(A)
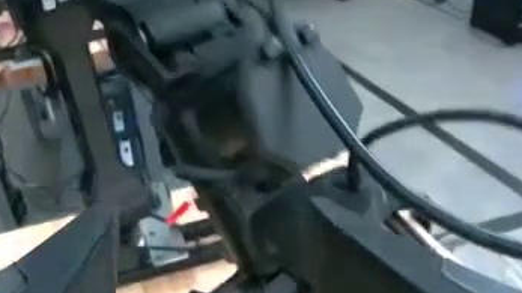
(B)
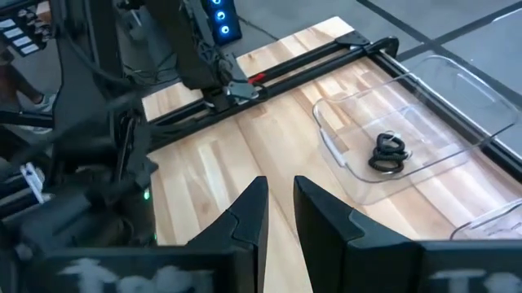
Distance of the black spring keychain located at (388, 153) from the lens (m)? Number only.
0.46
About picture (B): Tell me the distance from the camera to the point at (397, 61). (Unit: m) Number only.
0.60
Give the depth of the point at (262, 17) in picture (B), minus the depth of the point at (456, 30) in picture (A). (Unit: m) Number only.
-1.30
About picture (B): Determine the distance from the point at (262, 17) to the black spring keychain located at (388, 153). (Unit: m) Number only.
2.28
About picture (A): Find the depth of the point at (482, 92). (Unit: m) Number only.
2.90
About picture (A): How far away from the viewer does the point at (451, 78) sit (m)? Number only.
3.07
